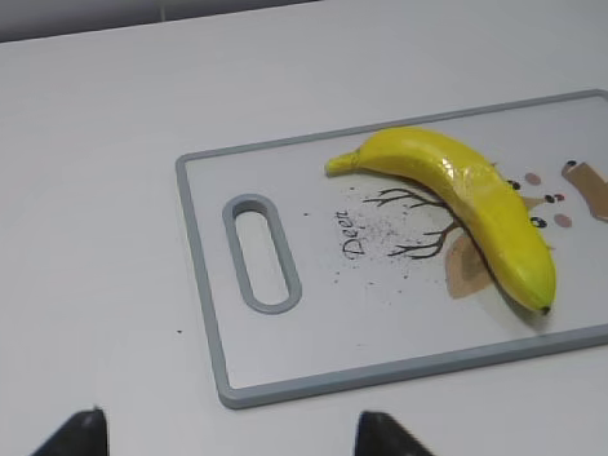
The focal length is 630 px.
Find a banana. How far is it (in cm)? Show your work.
Location: (417, 154)
Opposite edges: (367, 140), (553, 264)
Size in pixels = √((553 - 367)² + (264 - 140)²) = 224 px
Actual size ≈ 15.8 cm
Depth = focal length × actual size / size in pixels = 630 × 15.8 / 224 = 44.4 cm
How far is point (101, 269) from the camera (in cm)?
44.3
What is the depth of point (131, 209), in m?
0.477
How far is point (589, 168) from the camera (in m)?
0.470
